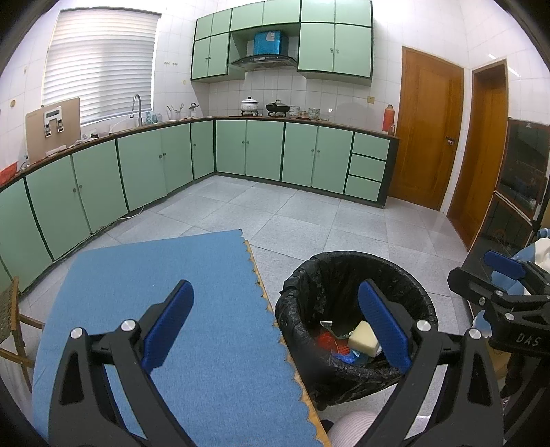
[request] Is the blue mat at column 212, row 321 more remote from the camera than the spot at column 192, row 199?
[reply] No
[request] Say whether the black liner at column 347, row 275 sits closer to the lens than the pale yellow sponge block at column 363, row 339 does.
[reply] No
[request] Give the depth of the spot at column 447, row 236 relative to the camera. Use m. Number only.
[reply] 1.68
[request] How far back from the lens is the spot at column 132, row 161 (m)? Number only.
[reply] 1.45
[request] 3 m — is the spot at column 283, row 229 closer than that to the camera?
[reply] Yes
